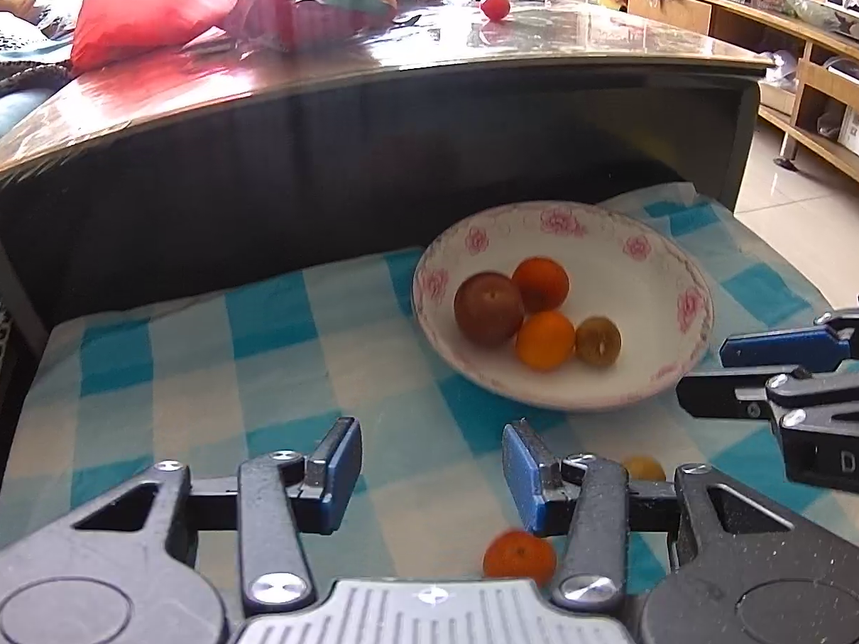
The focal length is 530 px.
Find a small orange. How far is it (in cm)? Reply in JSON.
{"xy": [543, 346], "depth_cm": 28.1}
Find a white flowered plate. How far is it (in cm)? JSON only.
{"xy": [630, 275], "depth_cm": 34.1}
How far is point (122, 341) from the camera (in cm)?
30.8
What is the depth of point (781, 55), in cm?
112.5
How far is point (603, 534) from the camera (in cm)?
7.2
